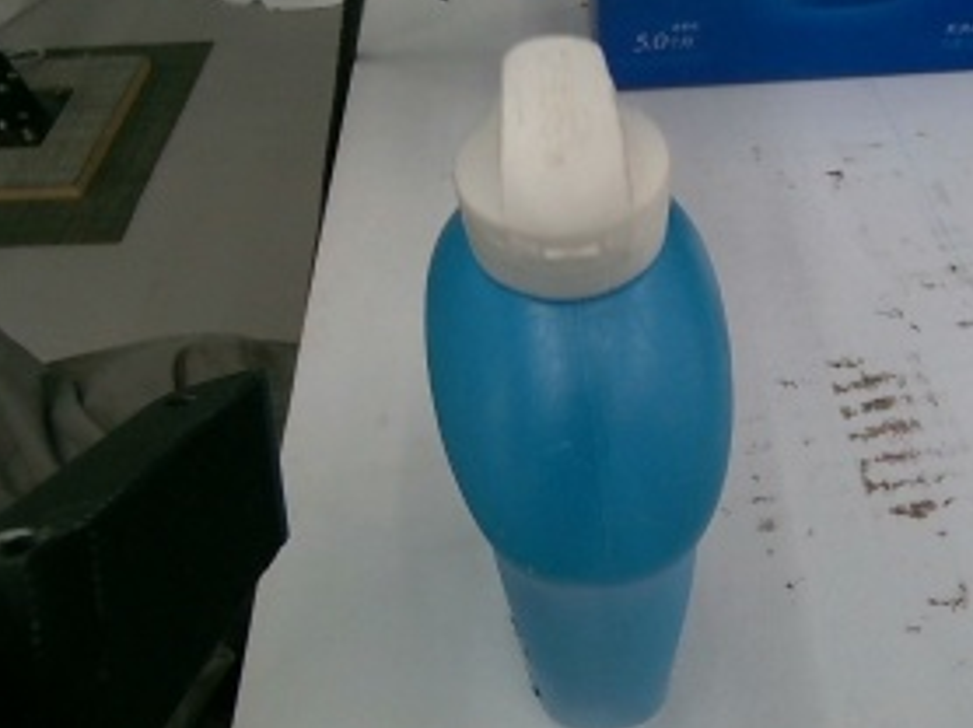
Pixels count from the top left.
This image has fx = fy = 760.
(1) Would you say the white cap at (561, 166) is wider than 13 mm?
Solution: yes
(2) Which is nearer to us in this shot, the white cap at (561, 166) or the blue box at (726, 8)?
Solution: the white cap
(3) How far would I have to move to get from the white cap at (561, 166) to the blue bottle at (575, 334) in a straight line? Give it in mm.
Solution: 25 mm
